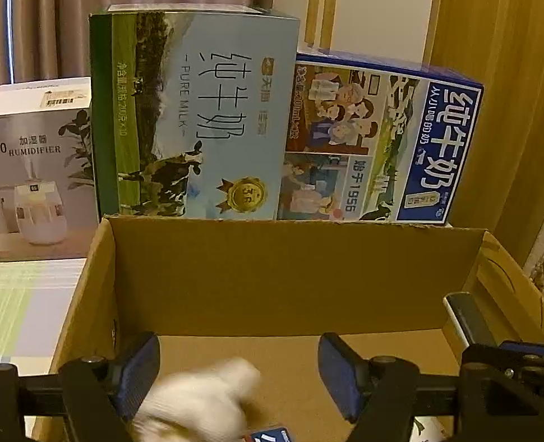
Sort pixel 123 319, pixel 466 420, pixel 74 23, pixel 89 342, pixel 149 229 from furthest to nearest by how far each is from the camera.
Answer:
pixel 74 23 > pixel 123 319 > pixel 149 229 > pixel 89 342 > pixel 466 420

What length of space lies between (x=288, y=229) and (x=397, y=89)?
0.906 feet

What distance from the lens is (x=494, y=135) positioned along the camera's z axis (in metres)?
0.696

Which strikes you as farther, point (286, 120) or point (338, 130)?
point (338, 130)

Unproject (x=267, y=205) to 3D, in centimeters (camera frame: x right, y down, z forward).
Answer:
(-0.5, -1.9, 49.2)

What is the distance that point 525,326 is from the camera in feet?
0.933

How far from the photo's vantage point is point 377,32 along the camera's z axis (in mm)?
695

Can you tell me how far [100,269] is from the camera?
26.6 centimetres

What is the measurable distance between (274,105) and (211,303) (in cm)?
21.1

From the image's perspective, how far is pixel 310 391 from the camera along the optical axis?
340mm

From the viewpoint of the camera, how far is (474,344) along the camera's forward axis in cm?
18.8

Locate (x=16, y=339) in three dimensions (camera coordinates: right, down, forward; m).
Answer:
(-0.242, 0.112, 0.334)

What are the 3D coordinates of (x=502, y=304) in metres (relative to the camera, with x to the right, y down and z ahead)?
(0.200, 0.069, 0.318)

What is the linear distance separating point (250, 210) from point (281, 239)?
0.167m

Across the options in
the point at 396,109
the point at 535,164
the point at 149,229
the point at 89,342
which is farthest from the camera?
the point at 535,164

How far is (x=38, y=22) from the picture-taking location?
1.026 metres

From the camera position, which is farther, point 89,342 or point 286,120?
point 286,120

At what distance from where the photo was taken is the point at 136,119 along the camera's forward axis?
1.269 ft

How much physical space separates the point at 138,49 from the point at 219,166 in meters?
0.152

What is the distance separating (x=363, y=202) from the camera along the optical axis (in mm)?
564

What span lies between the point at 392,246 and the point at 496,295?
4.18 inches

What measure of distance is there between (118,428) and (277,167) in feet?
1.363
